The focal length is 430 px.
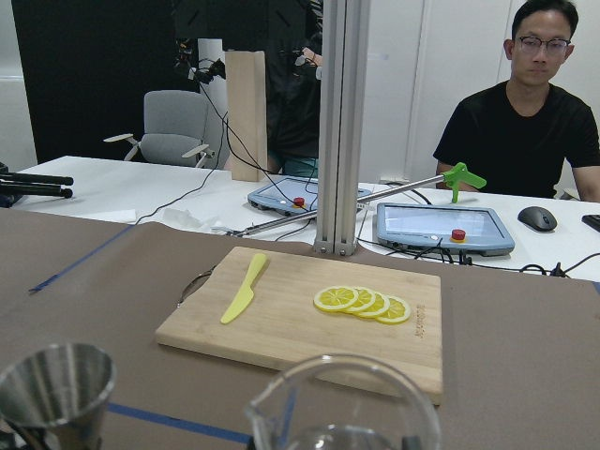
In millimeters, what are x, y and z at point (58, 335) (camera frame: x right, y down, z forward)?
(-302, 139, 539)

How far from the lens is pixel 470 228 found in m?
1.024

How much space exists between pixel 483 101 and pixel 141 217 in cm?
115.5

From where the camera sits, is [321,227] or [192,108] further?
[192,108]

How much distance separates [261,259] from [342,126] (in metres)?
0.236

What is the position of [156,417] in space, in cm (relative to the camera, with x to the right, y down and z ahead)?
(-14.2, 19.0, 42.5)

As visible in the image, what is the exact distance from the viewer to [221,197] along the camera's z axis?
1.281 metres

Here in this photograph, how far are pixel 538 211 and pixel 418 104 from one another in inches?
57.72

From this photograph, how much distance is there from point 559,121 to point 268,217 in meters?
0.999

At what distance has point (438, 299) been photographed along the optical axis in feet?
1.928

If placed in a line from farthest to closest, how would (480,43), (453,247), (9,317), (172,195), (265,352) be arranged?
(480,43) → (172,195) → (453,247) → (9,317) → (265,352)

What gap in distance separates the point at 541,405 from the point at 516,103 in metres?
1.184

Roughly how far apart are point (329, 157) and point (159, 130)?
2.134 metres

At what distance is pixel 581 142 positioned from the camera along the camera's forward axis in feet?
4.566

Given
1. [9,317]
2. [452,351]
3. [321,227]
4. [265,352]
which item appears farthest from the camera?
[321,227]

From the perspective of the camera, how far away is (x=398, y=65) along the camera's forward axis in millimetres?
2383

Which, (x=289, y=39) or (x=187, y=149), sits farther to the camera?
(x=187, y=149)

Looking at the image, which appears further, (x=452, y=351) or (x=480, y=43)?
(x=480, y=43)

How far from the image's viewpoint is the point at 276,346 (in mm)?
496

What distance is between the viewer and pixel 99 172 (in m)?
1.477

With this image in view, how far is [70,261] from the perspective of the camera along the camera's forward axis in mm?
710

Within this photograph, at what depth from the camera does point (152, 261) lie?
71.2 centimetres

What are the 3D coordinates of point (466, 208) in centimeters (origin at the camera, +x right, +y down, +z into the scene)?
(43.0, -3.9, 113.0)
